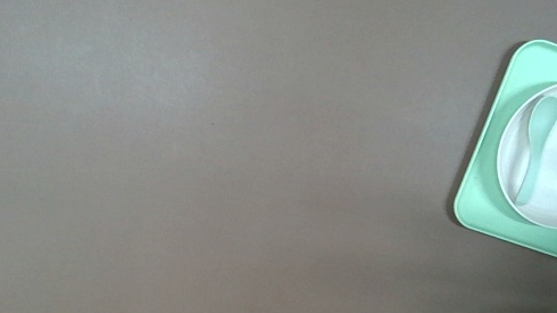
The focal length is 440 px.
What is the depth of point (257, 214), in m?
0.633
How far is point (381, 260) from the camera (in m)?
0.641
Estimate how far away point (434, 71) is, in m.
0.599
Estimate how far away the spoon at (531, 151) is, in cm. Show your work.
Real span ≈ 15.1 cm
Endpoints: (515, 203), (550, 95)
Span in pixels = sqrt((550 - 515)^2 + (203 - 95)^2) = 114 px
Depth = focal length * real span / span in pixels = 440 * 15.1 / 114 = 58.3 cm
